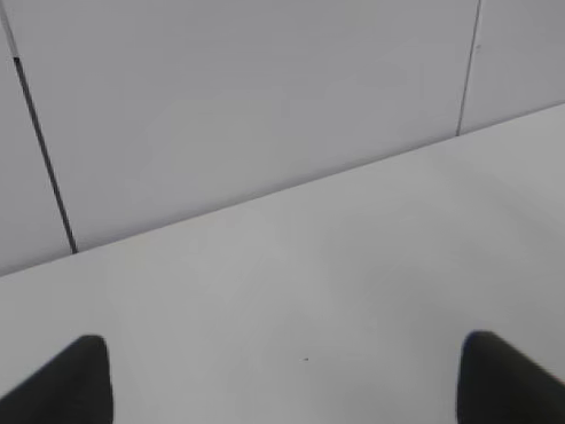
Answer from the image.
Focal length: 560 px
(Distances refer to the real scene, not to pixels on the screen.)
Between the point at (348,12) and the point at (359,127), the distance is 108 mm.
The point at (263,102) and the point at (275,141) sit about 41 mm from each other.
A string stretched from the point at (444,7) to the point at (246,312) would measure 306 mm.
The camera sees the point at (246,312) at a depth of 400 mm.
From the viewpoint of this photo, the point at (359,127) is 518 mm away.
From the lens, the point at (263,102) is about 461 mm away.
